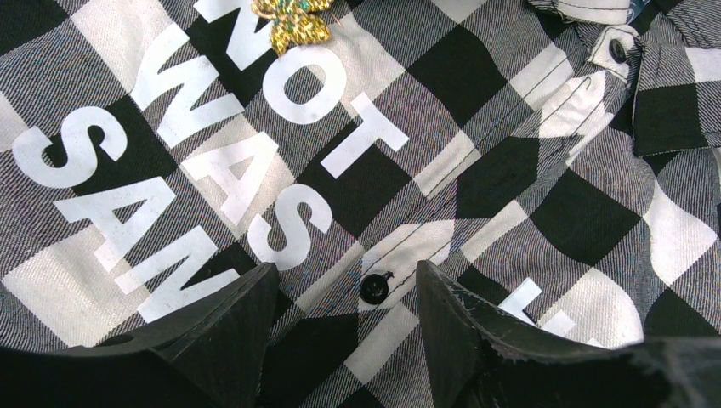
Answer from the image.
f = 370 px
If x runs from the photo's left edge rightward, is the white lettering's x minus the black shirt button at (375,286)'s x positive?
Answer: no
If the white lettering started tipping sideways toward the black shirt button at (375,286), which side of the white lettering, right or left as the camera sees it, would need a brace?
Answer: right
